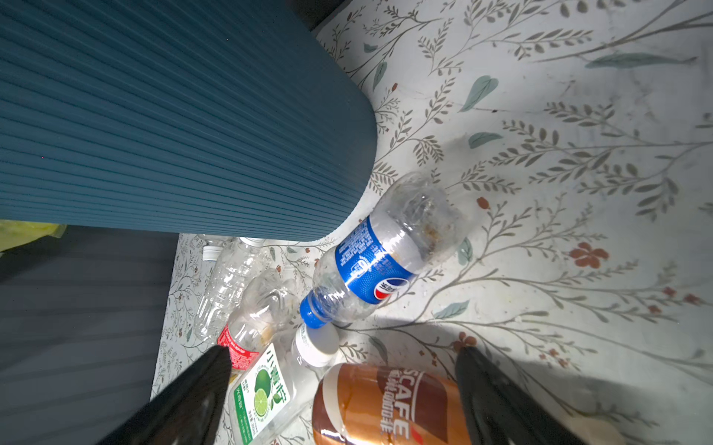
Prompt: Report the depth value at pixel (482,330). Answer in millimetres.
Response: 172 millimetres

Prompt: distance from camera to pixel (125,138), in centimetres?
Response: 12.2 centimetres

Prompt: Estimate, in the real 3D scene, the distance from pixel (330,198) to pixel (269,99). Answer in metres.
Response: 0.098 metres

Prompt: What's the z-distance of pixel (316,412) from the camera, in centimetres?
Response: 17.2 centimetres

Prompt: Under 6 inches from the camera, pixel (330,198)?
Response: no

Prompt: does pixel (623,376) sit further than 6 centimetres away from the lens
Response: yes

